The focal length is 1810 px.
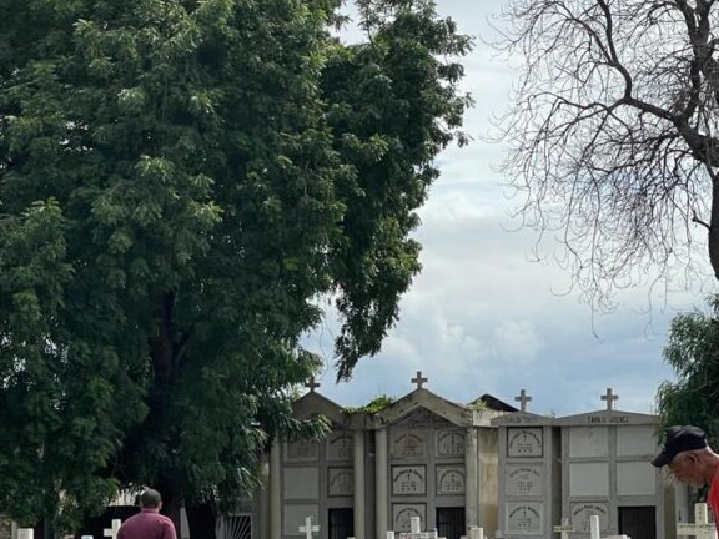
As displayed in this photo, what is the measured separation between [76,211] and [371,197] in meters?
4.75

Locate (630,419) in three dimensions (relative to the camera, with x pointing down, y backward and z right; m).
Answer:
(2.34, -28.07, 4.23)

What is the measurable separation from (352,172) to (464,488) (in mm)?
6041

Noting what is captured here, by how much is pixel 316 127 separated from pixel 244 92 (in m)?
1.25

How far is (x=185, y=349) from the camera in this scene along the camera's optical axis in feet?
87.4

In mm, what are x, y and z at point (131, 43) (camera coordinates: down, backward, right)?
(-3019, -24377, -3036)

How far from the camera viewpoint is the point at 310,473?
3044 cm

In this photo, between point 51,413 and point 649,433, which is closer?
point 51,413

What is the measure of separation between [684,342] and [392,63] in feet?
20.5

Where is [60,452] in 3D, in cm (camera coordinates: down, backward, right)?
(240, -2381, -392)

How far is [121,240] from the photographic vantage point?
2365cm

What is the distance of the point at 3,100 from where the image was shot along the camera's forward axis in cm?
2539

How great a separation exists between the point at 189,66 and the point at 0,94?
2739 mm

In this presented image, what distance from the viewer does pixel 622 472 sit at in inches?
1109

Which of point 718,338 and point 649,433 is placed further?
point 649,433

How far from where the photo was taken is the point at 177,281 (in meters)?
25.0

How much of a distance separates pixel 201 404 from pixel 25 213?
3733 mm

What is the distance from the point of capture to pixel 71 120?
25.3m

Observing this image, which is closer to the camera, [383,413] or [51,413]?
[51,413]

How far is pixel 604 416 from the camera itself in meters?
28.2

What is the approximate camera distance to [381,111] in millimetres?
27326
